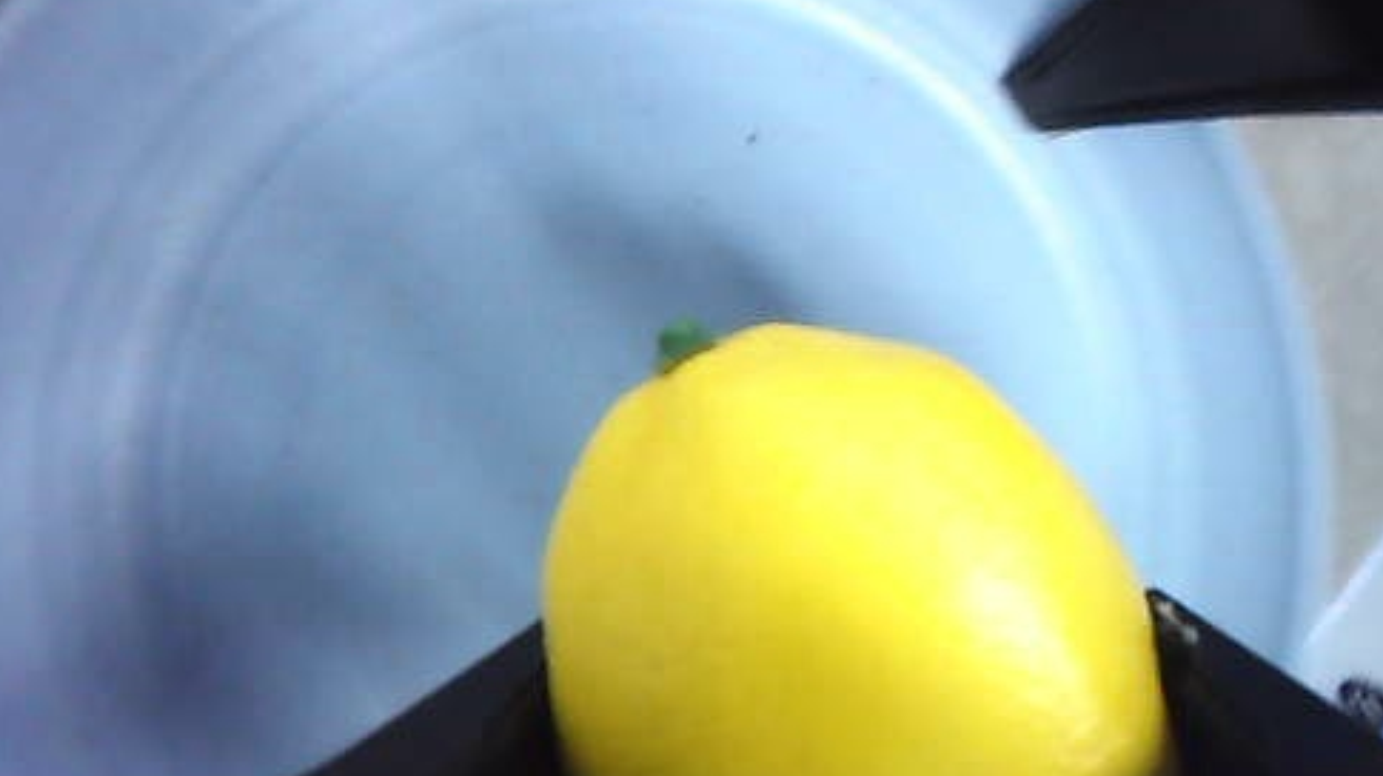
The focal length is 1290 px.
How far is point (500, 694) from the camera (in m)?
0.12
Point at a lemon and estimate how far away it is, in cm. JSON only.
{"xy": [856, 700], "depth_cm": 11.0}
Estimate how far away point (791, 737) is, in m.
0.11
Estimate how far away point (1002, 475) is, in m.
0.12
